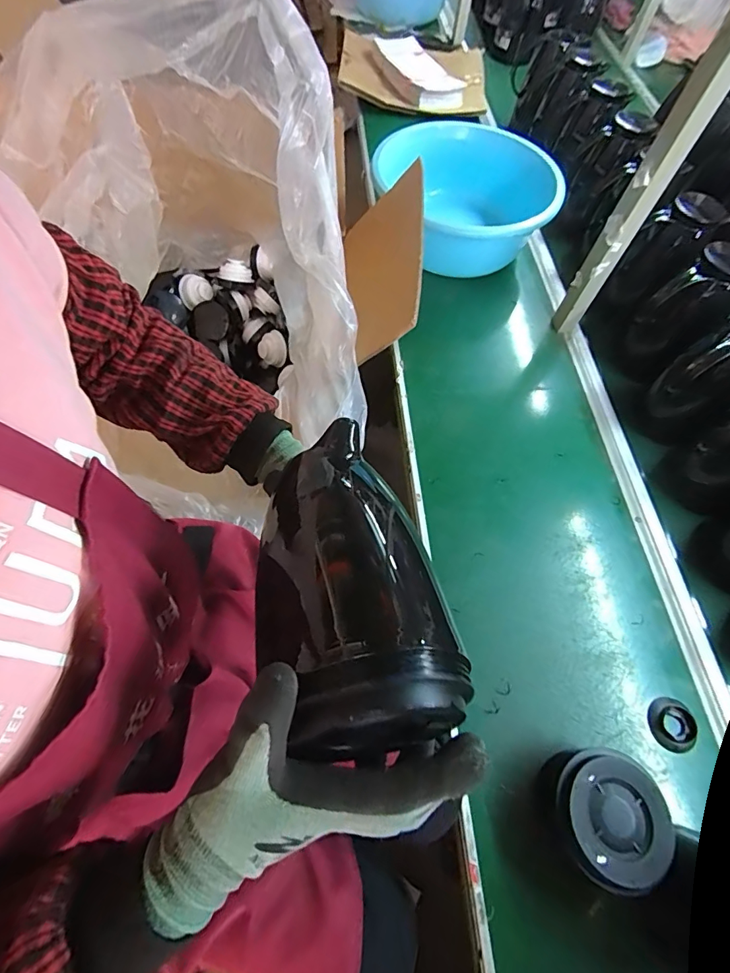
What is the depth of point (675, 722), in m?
0.548
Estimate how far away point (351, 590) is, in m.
0.268
